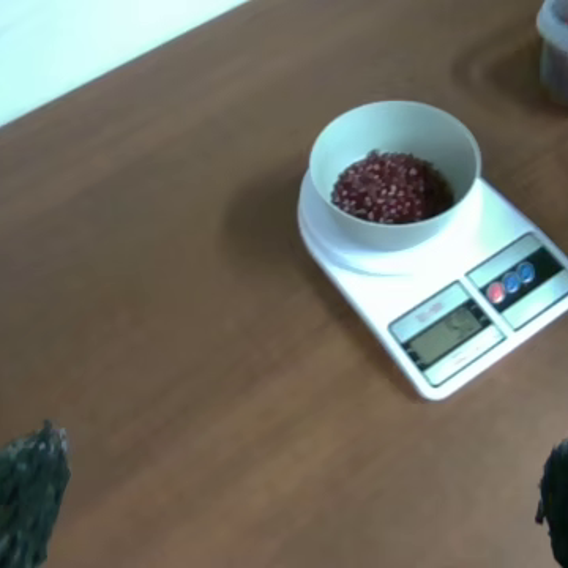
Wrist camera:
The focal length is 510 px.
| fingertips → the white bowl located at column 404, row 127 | 35.5 centimetres |
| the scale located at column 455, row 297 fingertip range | 30.2 centimetres |
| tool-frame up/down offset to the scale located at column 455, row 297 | 10.2 centimetres down |
